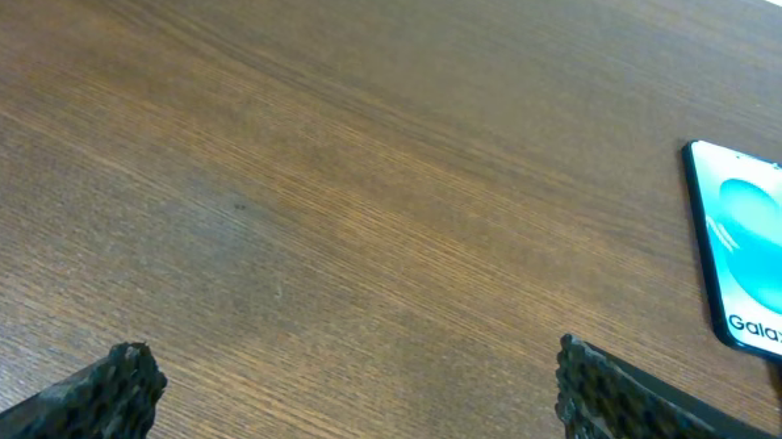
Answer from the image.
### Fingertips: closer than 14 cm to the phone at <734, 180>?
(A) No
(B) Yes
A

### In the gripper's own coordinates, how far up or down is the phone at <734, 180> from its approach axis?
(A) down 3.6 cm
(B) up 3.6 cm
A

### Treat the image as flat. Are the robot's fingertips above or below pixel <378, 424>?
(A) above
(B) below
A

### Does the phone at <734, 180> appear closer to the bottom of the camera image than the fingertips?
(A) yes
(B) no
B

